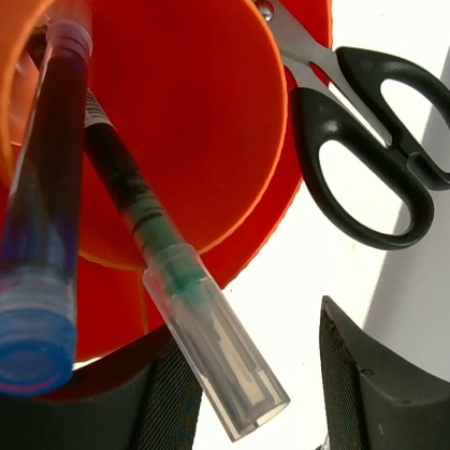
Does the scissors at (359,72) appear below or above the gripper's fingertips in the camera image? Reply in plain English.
The scissors at (359,72) appears above the gripper's fingertips in the camera image.
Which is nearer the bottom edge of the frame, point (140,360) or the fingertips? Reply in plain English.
Point (140,360) is closer to the bottom edge than the fingertips.
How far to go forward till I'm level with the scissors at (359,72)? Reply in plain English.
The approach-axis offset between the TCP and the scissors is 48 mm.
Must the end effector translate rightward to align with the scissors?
Yes
